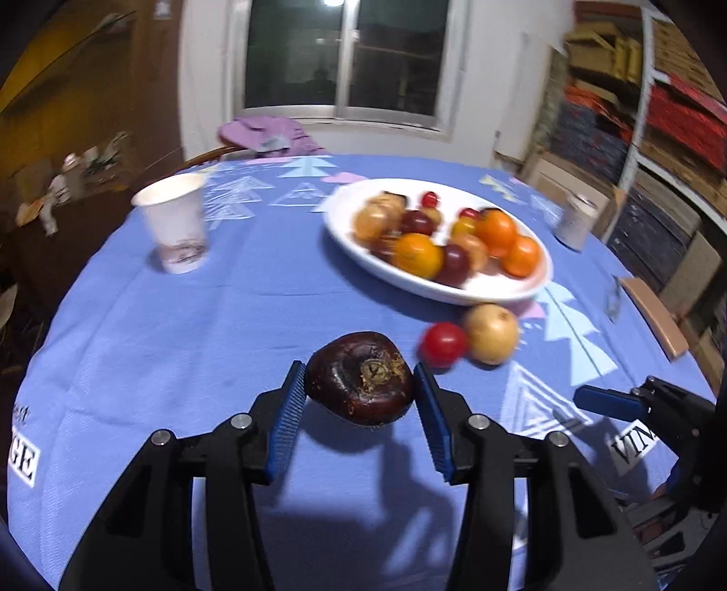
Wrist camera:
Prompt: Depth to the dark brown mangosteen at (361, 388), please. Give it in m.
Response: ~0.11m

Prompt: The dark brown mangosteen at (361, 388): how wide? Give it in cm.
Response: ~4cm

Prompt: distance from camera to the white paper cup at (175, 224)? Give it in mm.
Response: ~201mm

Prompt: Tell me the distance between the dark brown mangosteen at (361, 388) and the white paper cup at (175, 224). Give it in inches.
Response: ~8in

